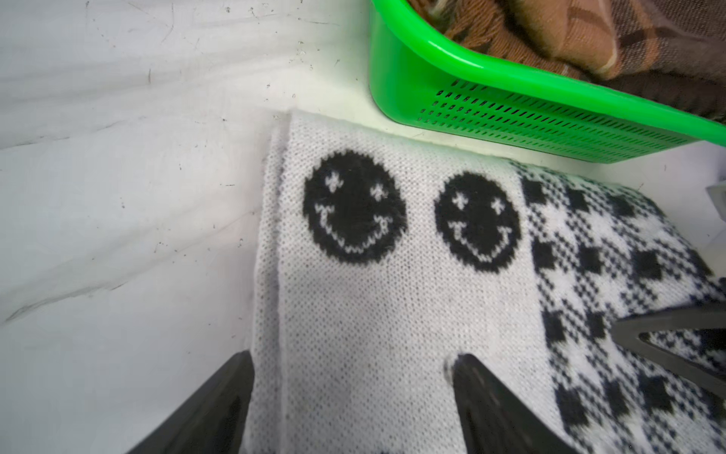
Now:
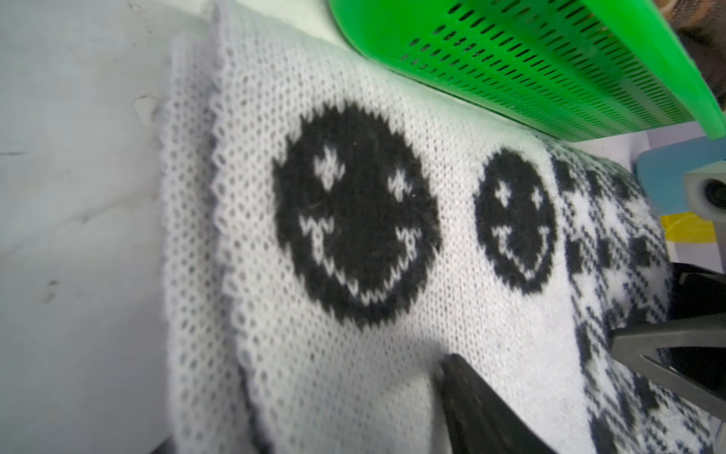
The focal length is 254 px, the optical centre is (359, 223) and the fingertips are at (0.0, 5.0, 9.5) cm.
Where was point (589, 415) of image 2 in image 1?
[554, 384]
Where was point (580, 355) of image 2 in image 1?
[546, 333]
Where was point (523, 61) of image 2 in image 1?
[504, 112]
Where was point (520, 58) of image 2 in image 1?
[500, 110]
